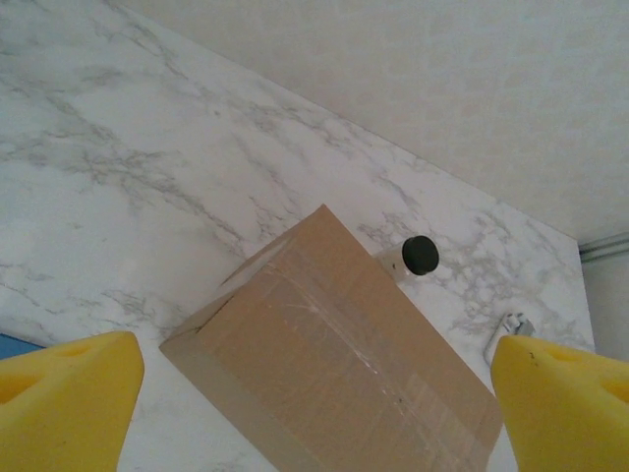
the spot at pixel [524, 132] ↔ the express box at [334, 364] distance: 48 centimeters
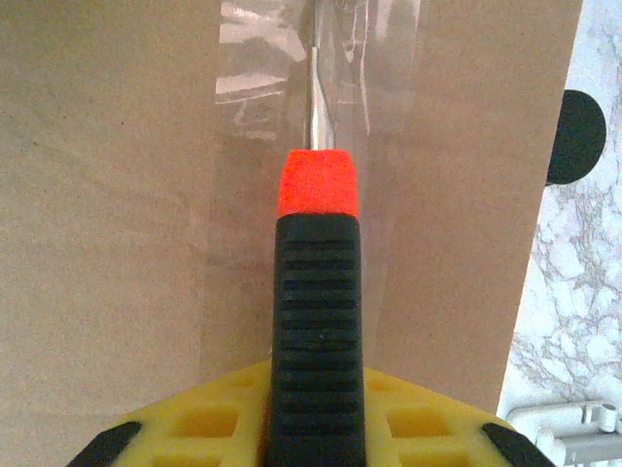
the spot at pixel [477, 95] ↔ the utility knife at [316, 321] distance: 8 centimeters
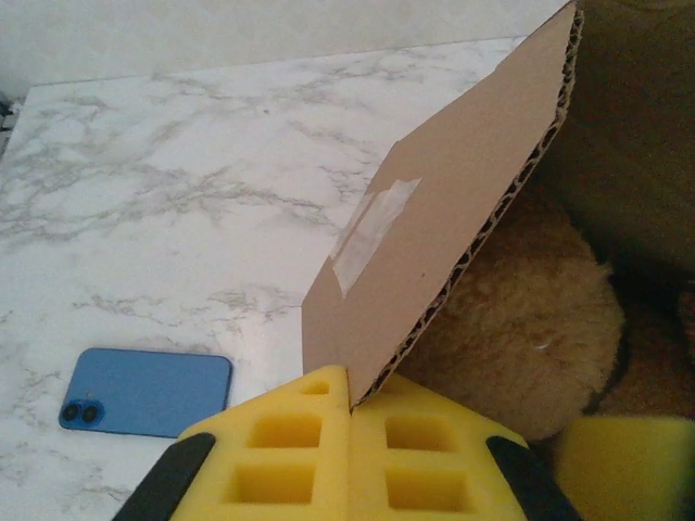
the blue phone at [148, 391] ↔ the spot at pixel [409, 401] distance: 36 centimeters
